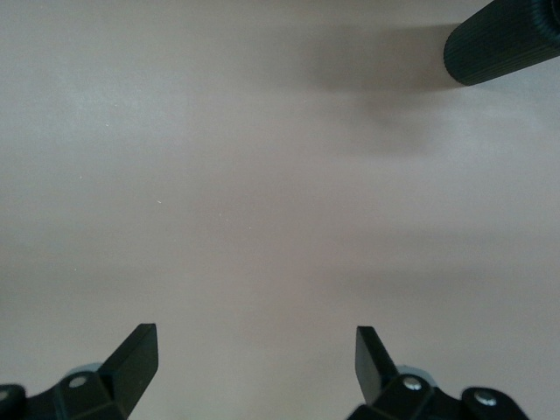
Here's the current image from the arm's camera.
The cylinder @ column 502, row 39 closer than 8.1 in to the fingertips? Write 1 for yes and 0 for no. 0
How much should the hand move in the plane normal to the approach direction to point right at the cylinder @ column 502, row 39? right by 10.5 in; up by 9.0 in
